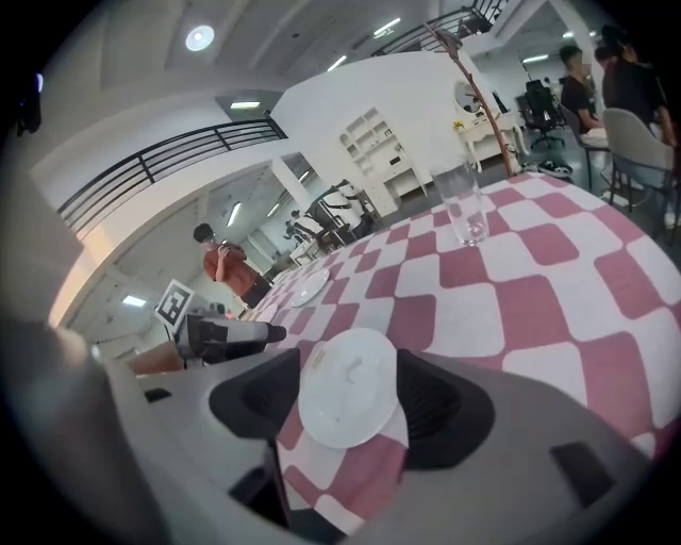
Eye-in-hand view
**Question:** is the plate at (x=348, y=386) further away than 3 inches from cam
**Answer:** Yes.

**Question:** Using depth, how far is the spot at pixel (x=382, y=160) from the spot at pixel (x=353, y=377) (inches)?
**Answer:** 145 inches.

**Question:** Ranking the spot at pixel (x=353, y=377) and the spot at pixel (x=382, y=160) by distance from the camera, which comes out farther?
**Answer:** The spot at pixel (x=382, y=160).

**Question:** how far away is the spot at pixel (x=399, y=258) from the camera in this shot
[inches]
**Answer:** 13 inches.

**Question:** Checking: how far is the spot at pixel (x=328, y=403) from my camera right now (inches)?
**Answer:** 7 inches.

**Question:** depth from camera for the spot at pixel (x=313, y=143)
[inches]
**Answer:** 119 inches.

**Question:** Out of the spot at pixel (x=364, y=164) and the spot at pixel (x=241, y=278), which is closer in?
**Answer:** The spot at pixel (x=241, y=278).

